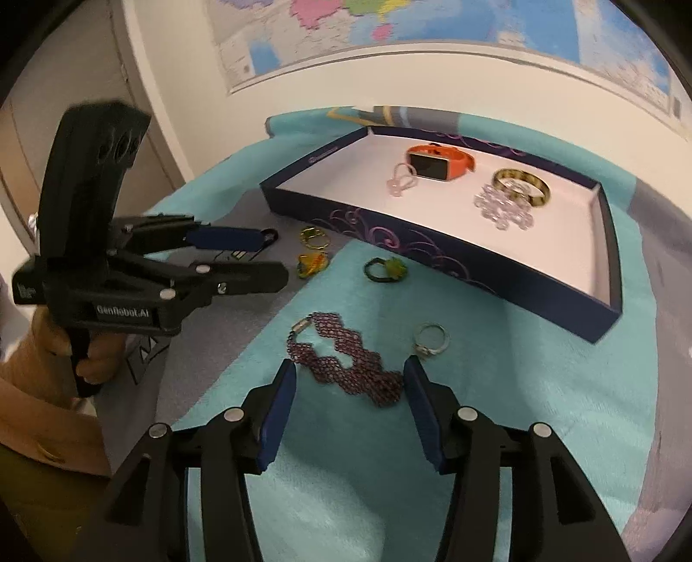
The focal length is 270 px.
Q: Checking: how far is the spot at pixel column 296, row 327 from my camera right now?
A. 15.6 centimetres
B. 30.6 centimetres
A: A
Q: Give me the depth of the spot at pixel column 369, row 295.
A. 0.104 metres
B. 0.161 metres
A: B
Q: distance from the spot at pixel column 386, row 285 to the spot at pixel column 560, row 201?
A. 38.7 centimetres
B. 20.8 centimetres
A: B
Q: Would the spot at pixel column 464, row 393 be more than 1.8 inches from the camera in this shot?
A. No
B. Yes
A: B
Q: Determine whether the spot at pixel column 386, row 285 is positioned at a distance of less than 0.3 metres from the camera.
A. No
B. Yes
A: B
